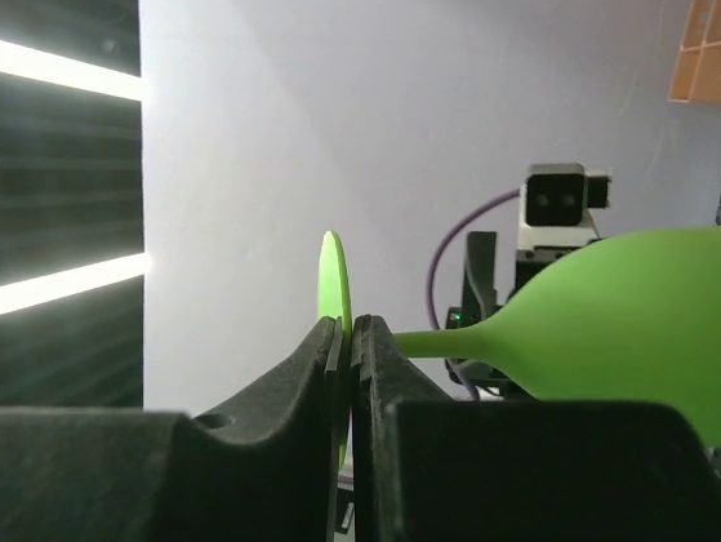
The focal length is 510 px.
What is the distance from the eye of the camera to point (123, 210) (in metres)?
2.46

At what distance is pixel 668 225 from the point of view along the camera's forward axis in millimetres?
720

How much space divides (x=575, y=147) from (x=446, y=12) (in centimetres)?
27.7

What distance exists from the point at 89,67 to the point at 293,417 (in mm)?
2398

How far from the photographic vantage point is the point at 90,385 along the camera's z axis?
2355 millimetres

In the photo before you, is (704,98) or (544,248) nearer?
(544,248)

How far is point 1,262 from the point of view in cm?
191.8

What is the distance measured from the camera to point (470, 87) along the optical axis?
2.477ft

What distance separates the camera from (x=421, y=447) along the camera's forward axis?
0.04 metres

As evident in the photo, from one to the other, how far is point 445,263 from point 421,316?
100mm

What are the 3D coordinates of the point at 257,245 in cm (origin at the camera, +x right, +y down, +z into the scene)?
(-18.0, -4.4, 89.6)

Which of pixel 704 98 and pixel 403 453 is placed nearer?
pixel 403 453

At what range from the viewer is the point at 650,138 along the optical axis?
0.70m

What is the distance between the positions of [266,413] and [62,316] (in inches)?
96.96

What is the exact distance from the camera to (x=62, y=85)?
6.455 feet

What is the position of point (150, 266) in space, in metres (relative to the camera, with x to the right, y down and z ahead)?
(-0.395, -0.009, 0.963)

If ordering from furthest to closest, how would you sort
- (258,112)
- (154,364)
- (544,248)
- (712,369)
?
(154,364), (258,112), (544,248), (712,369)

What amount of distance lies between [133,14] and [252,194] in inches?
84.02

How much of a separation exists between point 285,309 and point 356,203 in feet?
0.76

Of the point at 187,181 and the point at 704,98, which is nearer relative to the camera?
the point at 704,98

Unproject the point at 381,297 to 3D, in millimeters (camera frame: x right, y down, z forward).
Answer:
(35, 44, 858)

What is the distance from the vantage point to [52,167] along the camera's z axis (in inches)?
82.40

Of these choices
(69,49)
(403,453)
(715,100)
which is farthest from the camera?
(69,49)
